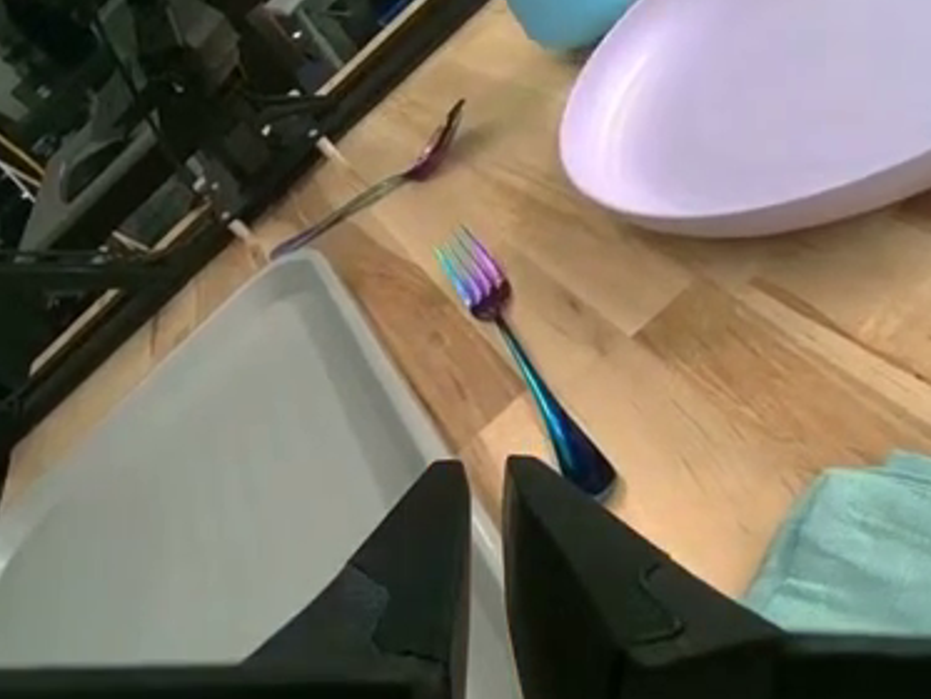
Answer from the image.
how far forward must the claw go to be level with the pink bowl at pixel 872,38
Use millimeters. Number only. 282
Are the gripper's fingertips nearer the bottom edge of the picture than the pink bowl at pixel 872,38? yes
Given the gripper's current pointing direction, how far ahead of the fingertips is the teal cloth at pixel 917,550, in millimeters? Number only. 75
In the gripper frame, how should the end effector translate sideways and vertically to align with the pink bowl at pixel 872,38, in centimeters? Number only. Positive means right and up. 19.4, 6.0
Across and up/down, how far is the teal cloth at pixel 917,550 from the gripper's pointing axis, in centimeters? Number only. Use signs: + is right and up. 11.8, -6.2
